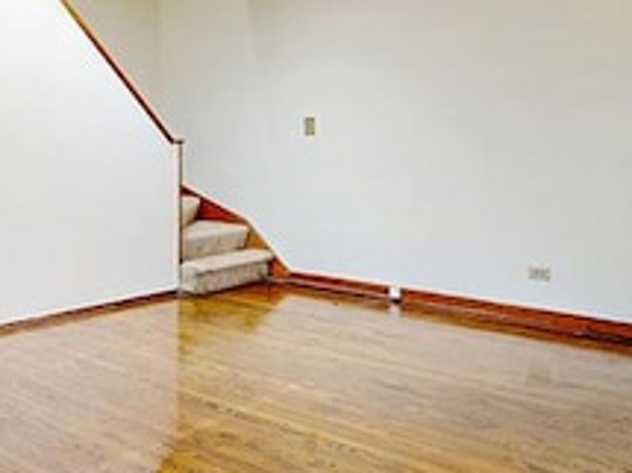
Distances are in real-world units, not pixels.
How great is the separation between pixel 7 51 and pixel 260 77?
244 cm

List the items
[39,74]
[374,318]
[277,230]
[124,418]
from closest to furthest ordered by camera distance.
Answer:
[124,418]
[39,74]
[374,318]
[277,230]

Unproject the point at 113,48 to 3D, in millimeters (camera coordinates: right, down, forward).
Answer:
(-1579, -1474, 6491)

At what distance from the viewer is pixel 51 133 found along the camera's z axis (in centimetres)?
500

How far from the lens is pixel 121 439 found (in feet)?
11.0

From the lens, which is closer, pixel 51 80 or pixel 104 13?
pixel 51 80

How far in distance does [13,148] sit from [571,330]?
3481 millimetres

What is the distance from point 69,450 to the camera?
3.18m

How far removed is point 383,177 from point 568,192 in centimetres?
119

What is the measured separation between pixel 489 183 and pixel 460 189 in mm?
195

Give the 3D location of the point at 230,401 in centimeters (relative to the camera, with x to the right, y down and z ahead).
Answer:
(-39, 71, 390)

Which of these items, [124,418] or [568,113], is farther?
[568,113]

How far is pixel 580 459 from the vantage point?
359cm

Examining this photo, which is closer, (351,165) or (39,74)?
(39,74)

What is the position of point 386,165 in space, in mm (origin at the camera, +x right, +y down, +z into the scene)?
(452, -509, 6261)

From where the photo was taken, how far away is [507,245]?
5904 mm

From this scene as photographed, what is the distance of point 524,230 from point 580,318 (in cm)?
59

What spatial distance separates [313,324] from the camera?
17.9 feet

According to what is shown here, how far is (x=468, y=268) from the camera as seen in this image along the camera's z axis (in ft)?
19.9

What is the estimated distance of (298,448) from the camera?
11.2 feet

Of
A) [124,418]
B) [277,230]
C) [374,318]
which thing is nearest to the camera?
[124,418]

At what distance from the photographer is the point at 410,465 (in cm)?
336

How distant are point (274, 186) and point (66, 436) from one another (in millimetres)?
3694
